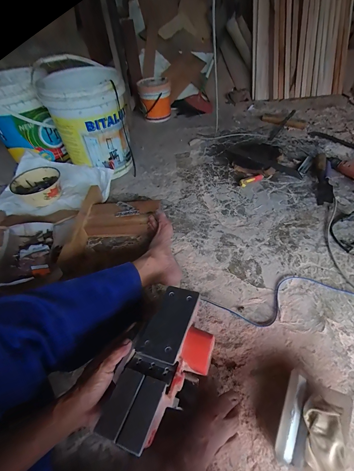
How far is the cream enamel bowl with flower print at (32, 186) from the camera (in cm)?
94.7
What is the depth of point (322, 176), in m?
0.934
